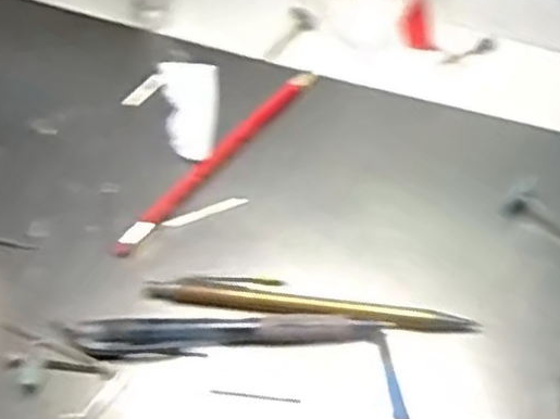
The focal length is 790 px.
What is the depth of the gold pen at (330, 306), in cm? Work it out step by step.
Edge pixels: (148, 285), (474, 321)
True size across the line of sight: about 14.8 cm
Size in pixels = sqrt((474 - 148)^2 + (321 - 285)^2) = 328 px
Depth = focal length * true size / size in pixels = 790 * 14.8 / 328 = 35.6 cm
